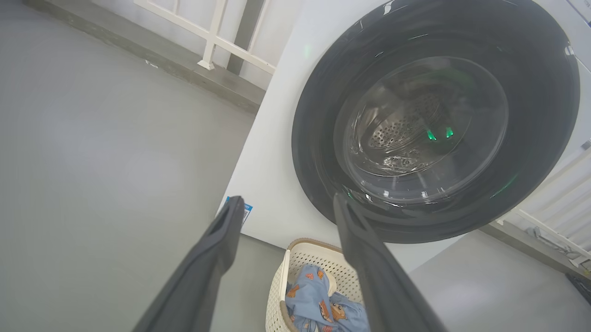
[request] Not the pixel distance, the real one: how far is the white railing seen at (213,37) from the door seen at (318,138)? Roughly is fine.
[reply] It's about 95 cm.
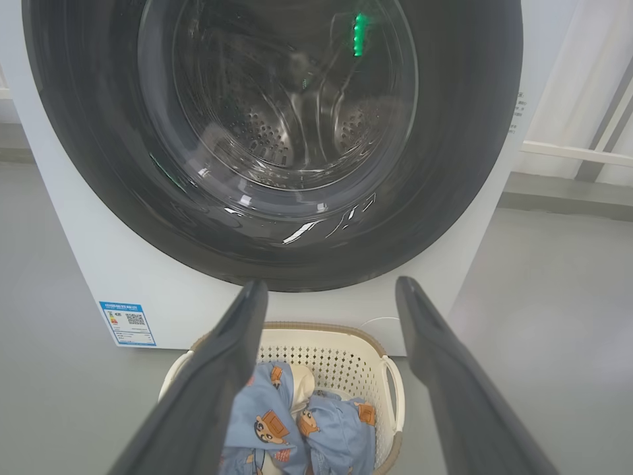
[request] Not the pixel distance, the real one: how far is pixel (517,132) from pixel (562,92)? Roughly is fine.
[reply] It's about 105 cm.
